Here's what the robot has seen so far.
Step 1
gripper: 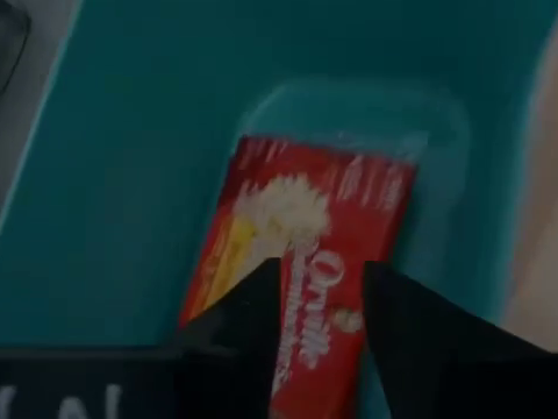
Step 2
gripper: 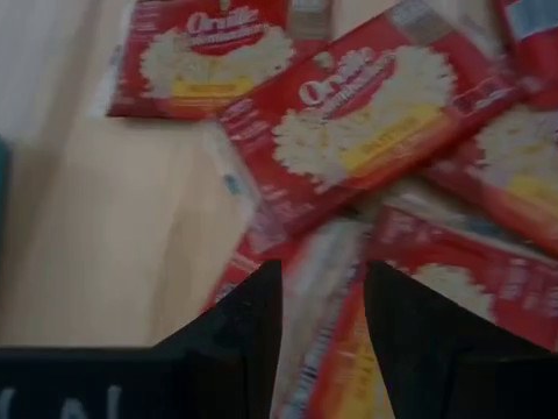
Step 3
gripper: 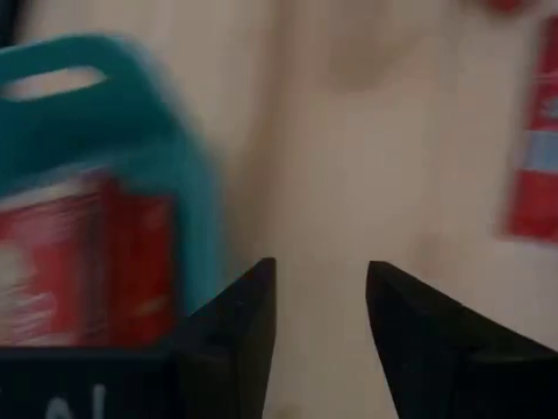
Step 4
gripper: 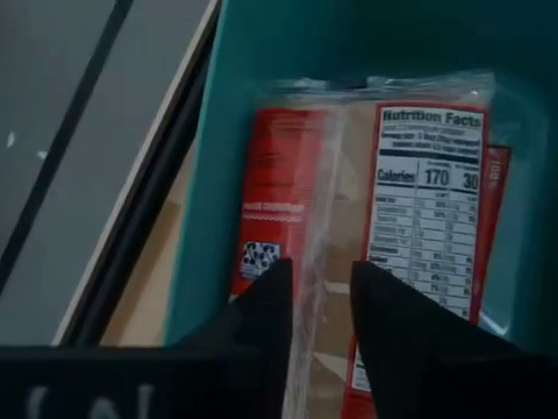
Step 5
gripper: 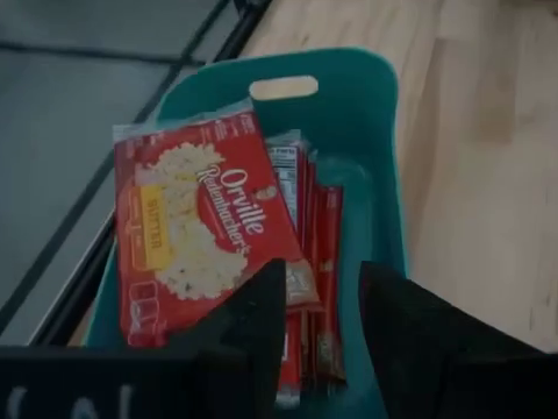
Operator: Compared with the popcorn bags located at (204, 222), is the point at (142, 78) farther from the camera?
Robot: Yes
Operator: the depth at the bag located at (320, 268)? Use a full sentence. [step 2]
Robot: The camera is separated from the bag located at (320, 268) by 22.0 cm.
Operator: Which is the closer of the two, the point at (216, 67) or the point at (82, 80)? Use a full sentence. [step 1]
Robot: Looking at the point at (216, 67) and the point at (82, 80), the camera sits closer to the point at (82, 80).
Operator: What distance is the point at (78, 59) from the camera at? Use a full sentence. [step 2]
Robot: From where the picture was taken, the point at (78, 59) is about 32.4 cm away.
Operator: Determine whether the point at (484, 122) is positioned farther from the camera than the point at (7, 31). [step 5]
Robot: No
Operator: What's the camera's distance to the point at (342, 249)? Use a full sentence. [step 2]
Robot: In camera coordinates, the point at (342, 249) has a depth of 22.1 cm.
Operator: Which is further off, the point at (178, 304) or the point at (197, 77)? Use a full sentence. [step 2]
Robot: From the camera's viewpoint, the farther of the point at (178, 304) and the point at (197, 77) is the point at (197, 77).
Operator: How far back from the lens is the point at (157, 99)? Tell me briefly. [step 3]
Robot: The point at (157, 99) sits 25.6 cm from the camera.
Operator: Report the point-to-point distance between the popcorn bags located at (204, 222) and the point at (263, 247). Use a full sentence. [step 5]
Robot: A straight line from the popcorn bags located at (204, 222) to the point at (263, 247) would be 4.1 cm long.
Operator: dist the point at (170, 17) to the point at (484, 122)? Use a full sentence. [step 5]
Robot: The real-world distance between the point at (170, 17) and the point at (484, 122) is approximately 211.0 cm.
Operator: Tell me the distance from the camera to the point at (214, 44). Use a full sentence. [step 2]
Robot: From the lens, the point at (214, 44) is about 28.7 cm away.
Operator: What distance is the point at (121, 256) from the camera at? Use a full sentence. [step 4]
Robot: Along the camera's viewing axis, the point at (121, 256) is 28.2 cm out.
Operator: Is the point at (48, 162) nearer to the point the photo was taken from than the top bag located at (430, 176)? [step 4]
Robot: No
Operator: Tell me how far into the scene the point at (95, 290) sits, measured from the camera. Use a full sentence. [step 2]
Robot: The camera's distance to the point at (95, 290) comes out to 25.7 cm.
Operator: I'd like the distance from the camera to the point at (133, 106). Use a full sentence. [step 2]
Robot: The point at (133, 106) lies at roughly 28.4 cm from the camera.
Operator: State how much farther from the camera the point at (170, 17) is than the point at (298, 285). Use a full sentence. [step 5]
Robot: The depth offset of the point at (170, 17) relative to the point at (298, 285) is 186.6 cm.
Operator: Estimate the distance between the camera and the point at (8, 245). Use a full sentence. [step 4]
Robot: The camera's distance to the point at (8, 245) comes out to 139.6 cm.
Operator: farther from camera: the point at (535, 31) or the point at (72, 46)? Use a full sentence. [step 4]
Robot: Comparing the point at (72, 46) and the point at (535, 31), the more distant object is the point at (72, 46).
